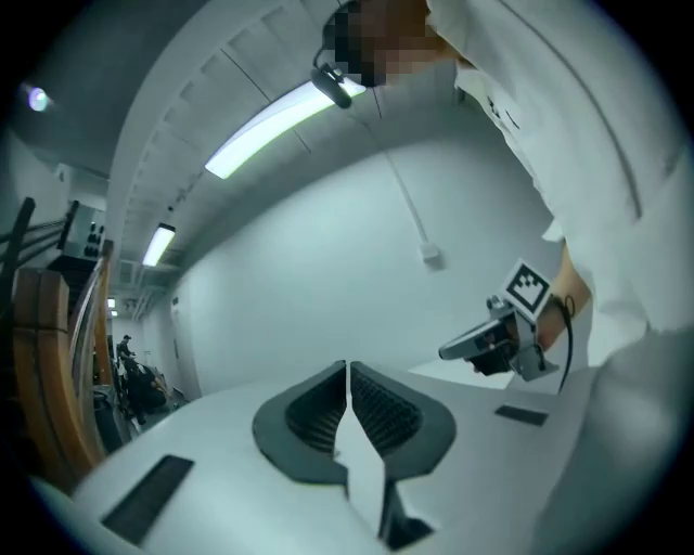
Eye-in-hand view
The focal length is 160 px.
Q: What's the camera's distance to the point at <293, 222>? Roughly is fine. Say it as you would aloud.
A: one hundred twenty-seven centimetres
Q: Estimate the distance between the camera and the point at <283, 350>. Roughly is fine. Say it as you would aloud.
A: one hundred eighteen centimetres
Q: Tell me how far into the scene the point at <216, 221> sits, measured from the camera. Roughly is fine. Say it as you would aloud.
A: one hundred seventy-eight centimetres
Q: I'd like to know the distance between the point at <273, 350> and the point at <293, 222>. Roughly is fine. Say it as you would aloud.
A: one hundred six centimetres
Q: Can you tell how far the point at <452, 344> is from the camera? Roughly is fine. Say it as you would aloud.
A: twenty-two centimetres
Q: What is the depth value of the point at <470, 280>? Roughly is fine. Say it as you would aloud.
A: eighty centimetres
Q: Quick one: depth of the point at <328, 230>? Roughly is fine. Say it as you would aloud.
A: one hundred fifteen centimetres
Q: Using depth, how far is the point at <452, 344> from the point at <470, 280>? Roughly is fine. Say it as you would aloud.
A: seventy-nine centimetres
